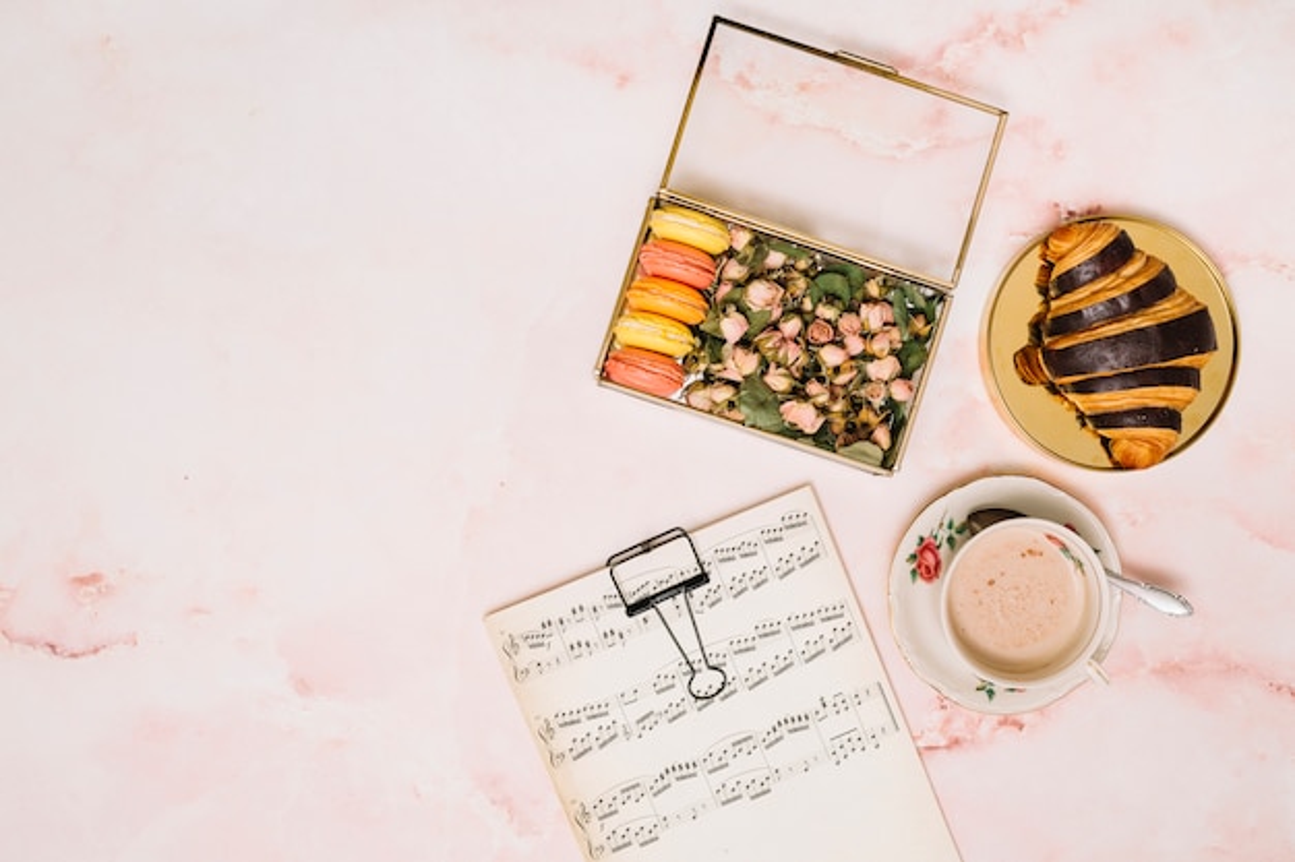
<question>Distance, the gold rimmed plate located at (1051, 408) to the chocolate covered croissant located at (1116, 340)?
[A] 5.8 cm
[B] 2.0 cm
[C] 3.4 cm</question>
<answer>A</answer>
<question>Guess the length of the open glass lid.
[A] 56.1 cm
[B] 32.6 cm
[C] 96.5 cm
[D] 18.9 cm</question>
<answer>D</answer>
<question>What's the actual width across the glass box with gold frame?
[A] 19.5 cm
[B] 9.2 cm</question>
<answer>A</answer>
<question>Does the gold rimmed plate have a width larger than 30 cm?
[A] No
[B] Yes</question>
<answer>A</answer>
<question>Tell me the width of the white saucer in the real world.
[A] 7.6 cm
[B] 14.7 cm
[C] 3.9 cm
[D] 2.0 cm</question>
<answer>B</answer>
